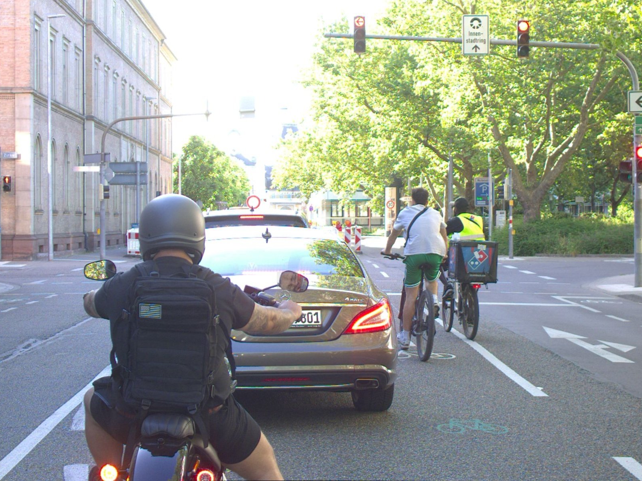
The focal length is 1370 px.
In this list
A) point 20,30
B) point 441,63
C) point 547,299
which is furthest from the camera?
point 441,63

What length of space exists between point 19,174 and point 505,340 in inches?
1317

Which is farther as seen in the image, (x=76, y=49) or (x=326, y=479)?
(x=76, y=49)

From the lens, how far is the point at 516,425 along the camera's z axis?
10160 mm

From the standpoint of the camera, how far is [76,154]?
181 ft

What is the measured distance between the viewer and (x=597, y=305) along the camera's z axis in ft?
82.7

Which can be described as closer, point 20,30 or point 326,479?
point 326,479

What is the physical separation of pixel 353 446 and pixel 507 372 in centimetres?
475

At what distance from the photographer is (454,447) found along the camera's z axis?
9229mm

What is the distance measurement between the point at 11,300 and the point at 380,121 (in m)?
51.0

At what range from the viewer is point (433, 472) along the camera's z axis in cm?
834

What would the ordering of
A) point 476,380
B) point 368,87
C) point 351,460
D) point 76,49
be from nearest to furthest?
point 351,460
point 476,380
point 76,49
point 368,87

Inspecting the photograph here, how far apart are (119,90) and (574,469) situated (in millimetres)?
59742

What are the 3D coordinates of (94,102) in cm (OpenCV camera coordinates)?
(-991, -597, 5983)

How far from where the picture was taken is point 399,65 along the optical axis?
231ft

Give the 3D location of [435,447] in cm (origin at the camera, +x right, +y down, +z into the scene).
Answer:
(77, 137, 918)

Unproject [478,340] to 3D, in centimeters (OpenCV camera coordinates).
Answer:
(195, 123, 1710)

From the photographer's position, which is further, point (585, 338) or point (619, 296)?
point (619, 296)

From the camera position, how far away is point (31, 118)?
158 feet

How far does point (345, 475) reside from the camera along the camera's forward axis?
321 inches

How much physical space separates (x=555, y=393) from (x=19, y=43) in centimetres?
3922

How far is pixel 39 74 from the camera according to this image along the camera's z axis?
48113 millimetres

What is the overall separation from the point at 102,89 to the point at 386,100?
67.7 ft
